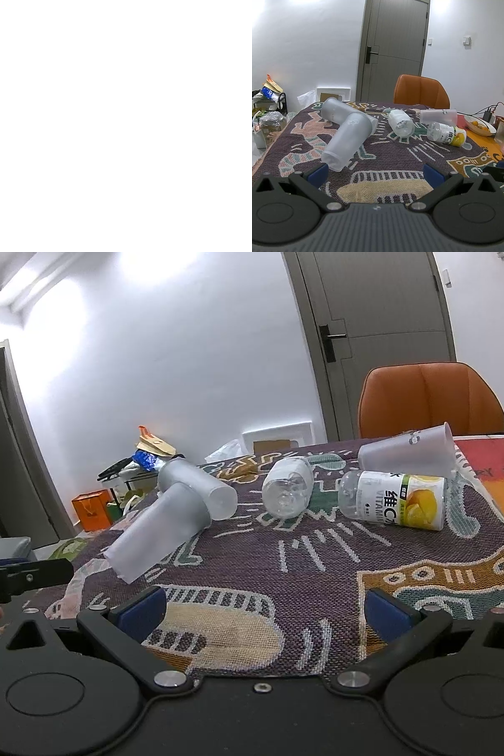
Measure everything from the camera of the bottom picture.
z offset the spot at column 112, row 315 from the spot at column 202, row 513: 1.37m.
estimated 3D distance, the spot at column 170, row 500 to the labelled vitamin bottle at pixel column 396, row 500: 0.29m.
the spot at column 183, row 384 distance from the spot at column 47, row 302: 1.63m.
